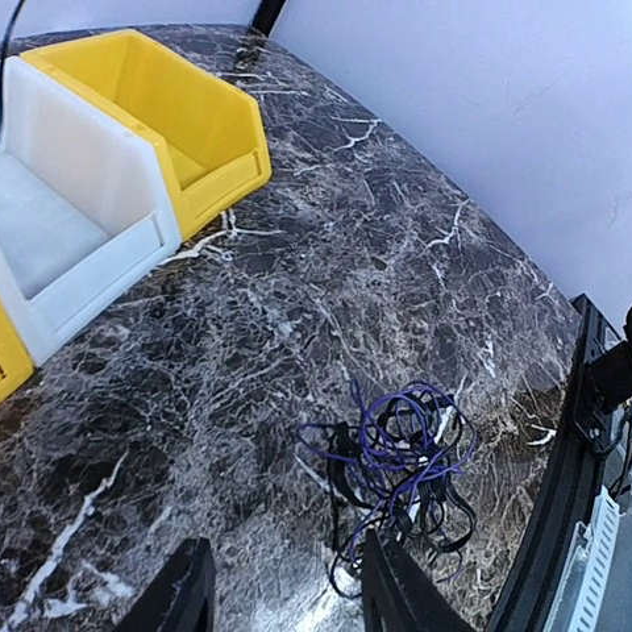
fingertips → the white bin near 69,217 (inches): 10.6
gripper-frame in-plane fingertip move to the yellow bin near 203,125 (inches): 2.6 to the left and 3.6 up
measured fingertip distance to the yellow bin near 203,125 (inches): 13.2
